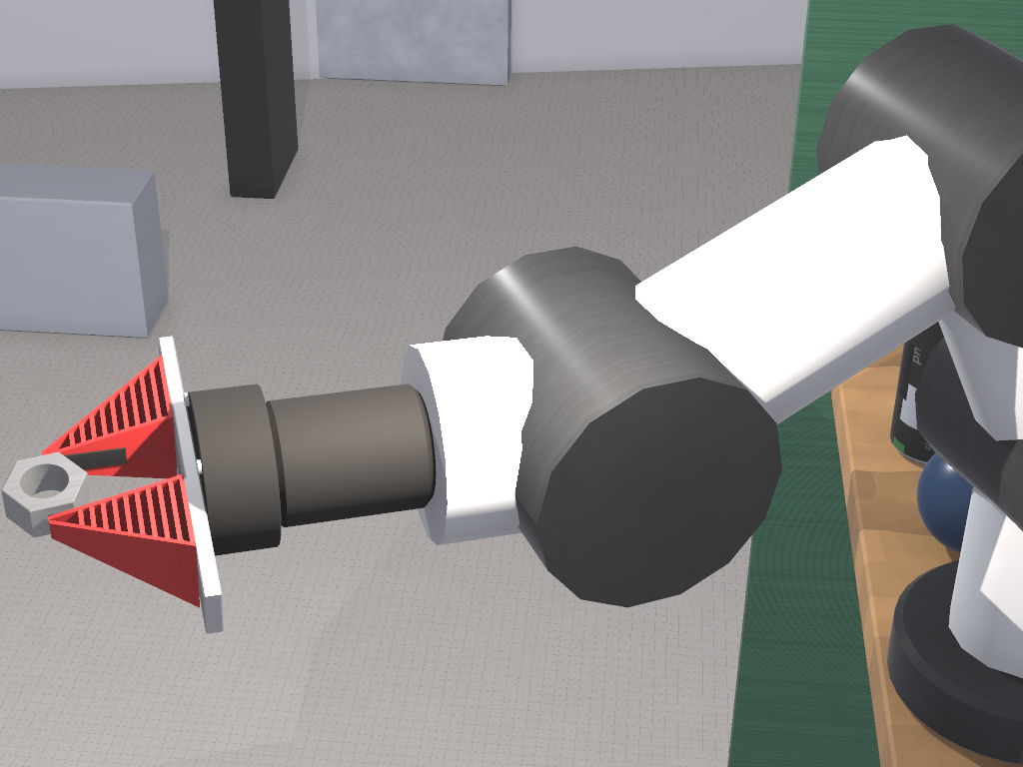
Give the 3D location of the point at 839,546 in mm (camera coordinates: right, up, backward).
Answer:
(319, -159, -1643)

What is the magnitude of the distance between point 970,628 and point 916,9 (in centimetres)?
68.4

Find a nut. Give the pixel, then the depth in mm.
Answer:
(41, 479), 601 mm

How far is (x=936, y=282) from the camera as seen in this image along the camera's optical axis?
647 mm

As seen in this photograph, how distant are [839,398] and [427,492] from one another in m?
0.554

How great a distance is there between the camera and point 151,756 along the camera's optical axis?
6.611 ft

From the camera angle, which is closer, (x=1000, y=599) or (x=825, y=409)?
(x=1000, y=599)

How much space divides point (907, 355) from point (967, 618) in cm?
22.6

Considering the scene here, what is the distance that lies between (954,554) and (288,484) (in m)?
0.496

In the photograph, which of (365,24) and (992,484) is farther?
(365,24)

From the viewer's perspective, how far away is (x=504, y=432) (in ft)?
1.964

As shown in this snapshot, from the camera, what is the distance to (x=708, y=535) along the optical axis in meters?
0.623

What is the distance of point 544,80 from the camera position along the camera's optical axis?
12.644ft

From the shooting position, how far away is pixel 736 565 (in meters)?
2.338

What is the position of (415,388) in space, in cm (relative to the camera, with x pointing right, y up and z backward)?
(-3.6, -0.2, -62.3)

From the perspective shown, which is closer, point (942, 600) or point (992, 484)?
point (992, 484)

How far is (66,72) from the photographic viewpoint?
377.6cm

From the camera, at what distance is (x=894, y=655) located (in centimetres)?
85.5
